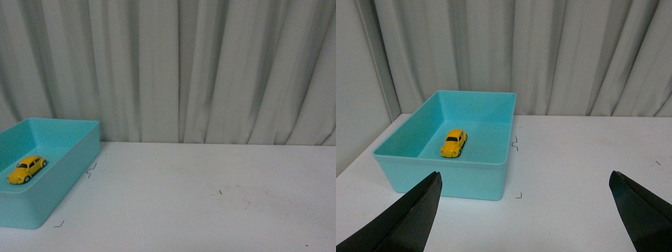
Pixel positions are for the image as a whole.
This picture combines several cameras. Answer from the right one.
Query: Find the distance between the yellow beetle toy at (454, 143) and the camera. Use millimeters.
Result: Somewhere near 490 millimeters.
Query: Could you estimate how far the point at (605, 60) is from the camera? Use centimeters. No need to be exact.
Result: Estimated at 58 centimeters.
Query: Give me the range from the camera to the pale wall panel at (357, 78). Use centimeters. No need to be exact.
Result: The camera is 51 centimeters from the pale wall panel at (357, 78).
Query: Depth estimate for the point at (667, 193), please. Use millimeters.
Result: Its depth is about 429 millimeters.
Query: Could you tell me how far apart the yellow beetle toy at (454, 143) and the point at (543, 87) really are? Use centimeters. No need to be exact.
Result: It comes to 30 centimeters.
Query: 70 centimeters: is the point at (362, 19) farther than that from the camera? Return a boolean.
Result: False
